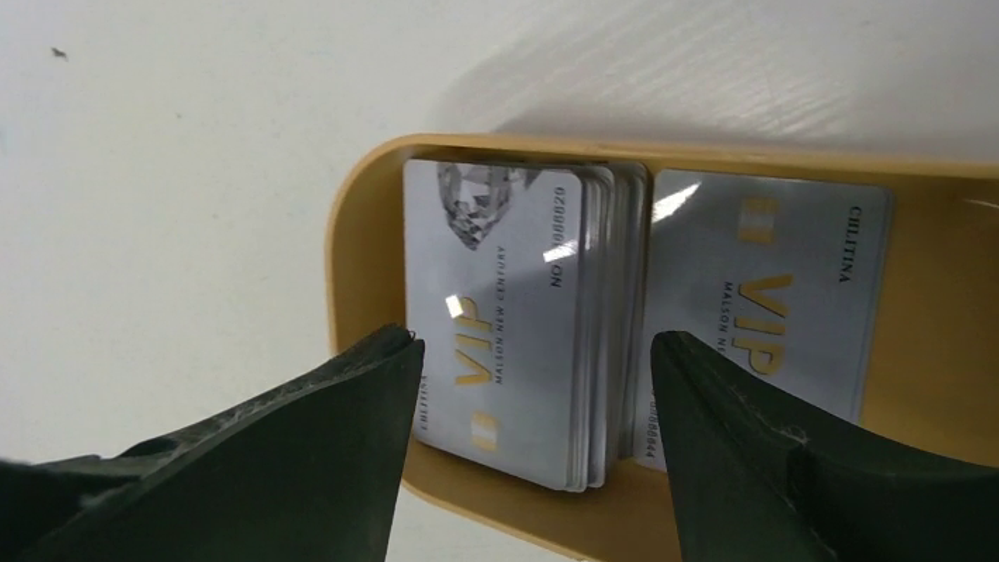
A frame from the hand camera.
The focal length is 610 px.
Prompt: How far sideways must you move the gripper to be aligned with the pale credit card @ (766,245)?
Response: right 5.6 cm

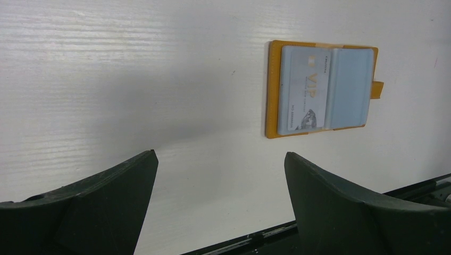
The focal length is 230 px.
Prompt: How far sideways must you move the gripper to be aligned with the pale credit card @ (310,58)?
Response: right 9.1 cm

